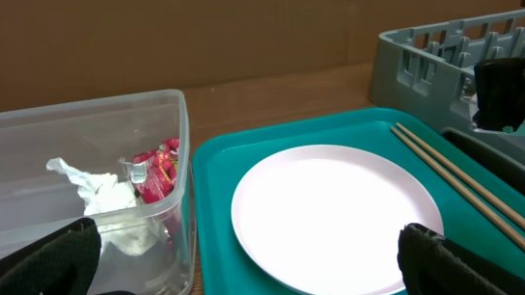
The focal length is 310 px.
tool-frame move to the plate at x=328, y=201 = right by 78mm, then down by 134mm, then forward by 178mm
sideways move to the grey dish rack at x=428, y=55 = right by 221mm
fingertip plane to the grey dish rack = 316mm
